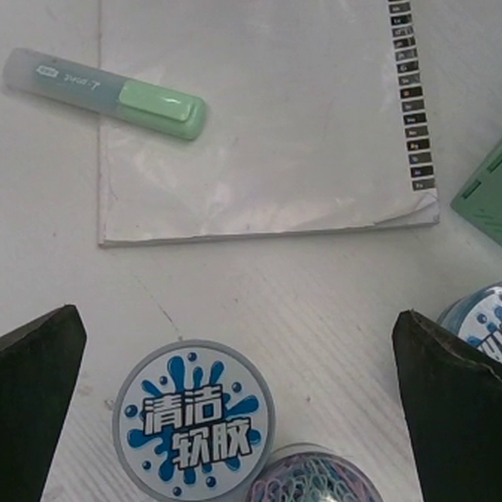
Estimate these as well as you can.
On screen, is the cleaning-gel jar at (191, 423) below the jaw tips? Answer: Yes
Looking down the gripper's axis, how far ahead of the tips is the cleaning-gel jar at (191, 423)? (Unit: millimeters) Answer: 13 millimeters
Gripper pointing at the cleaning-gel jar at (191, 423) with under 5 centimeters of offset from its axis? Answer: No
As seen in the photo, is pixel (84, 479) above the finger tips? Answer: No
